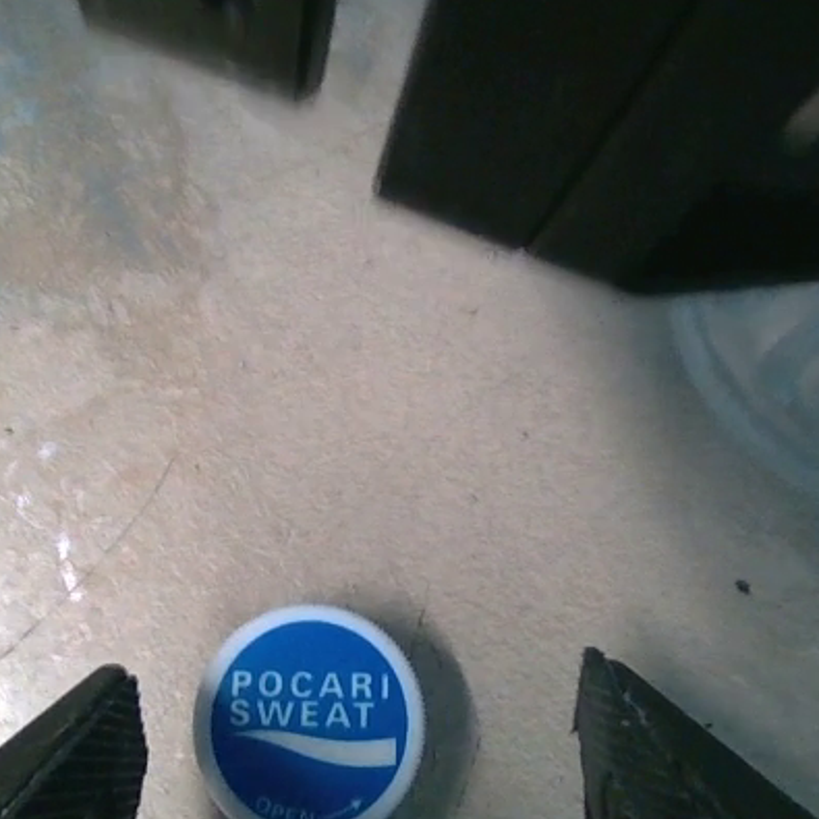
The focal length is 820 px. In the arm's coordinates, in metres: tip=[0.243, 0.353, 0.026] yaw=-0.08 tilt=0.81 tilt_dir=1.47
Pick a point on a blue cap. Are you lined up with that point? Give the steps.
Blue cap: at (309, 726)
Where the gripper would land if lowered straight down: (358, 705)
Error right in the image: about -0.007 m
Error up in the image: about -0.003 m
Image right, in the arm's axes = (cos(yaw), sin(yaw)) = (cos(-0.08), sin(-0.08)) = (0.997, -0.080)
Image up, in the arm's axes = (-sin(yaw), cos(yaw)) = (0.080, 0.997)
Move = error right * image right + error up * image up = -0.007 * (0.997, -0.080) + (-0.003) * (0.080, 0.997) = (-0.007, -0.002) m
New position = tip + move = (0.243, 0.353) + (-0.007, -0.002) = (0.236, 0.351) m
Length of the move = sqrt((-0.007)^2 + (-0.002)^2) = 0.007 m
Lined up (within 0.02 m)? 0.007 < 0.02, so yes
